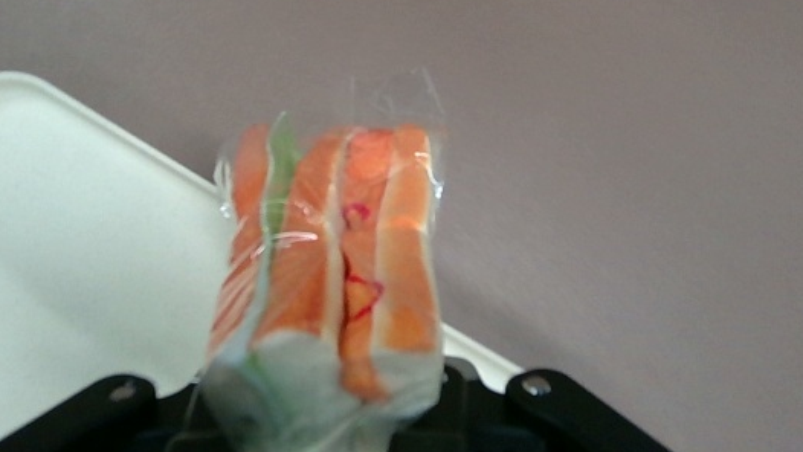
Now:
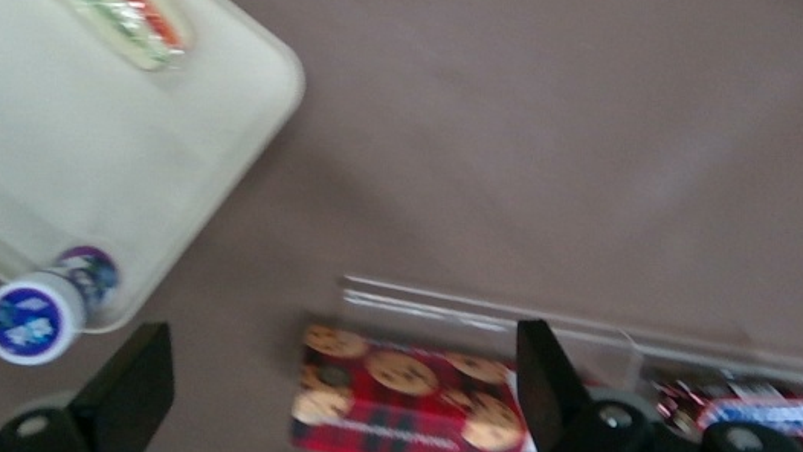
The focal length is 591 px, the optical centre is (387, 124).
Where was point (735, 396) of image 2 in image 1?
out of view
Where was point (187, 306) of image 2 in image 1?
out of view
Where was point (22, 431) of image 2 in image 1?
on the gripper
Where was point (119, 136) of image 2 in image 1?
out of view
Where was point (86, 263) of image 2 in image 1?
out of view
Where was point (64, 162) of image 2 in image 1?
out of view
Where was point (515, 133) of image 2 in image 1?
out of view
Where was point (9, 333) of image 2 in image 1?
out of view
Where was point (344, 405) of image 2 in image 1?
out of view
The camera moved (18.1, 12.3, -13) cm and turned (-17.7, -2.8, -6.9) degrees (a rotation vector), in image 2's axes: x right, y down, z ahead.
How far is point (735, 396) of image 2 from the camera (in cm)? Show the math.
Match in image 1: out of view, so can't triangulate
Depth ~ 44.5 cm
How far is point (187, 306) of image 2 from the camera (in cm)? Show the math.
Match in image 1: out of view, so can't triangulate
Depth ~ 45.3 cm
